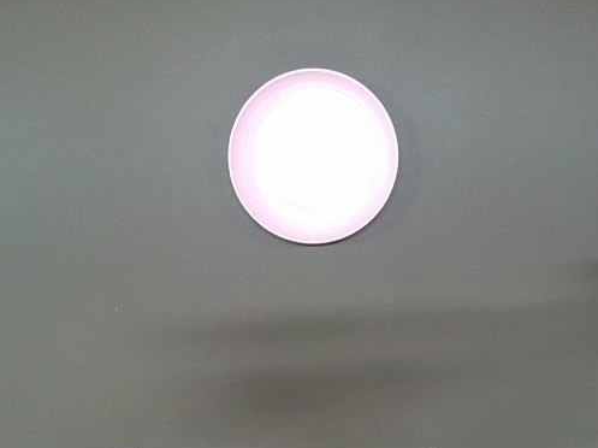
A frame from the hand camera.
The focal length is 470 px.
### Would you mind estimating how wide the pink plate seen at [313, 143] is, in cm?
19.6 centimeters.

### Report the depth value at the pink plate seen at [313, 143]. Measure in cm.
54.9 centimeters.

